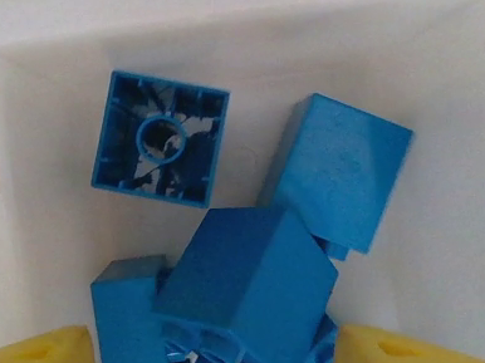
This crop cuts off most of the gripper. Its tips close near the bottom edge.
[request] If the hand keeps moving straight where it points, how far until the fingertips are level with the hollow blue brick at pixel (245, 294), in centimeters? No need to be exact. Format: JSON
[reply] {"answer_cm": 3}
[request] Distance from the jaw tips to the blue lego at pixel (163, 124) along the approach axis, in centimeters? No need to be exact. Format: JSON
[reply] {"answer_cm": 6}
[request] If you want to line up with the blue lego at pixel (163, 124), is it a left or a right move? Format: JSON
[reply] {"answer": "left"}
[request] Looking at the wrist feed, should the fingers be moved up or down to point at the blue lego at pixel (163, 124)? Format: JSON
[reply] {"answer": "up"}
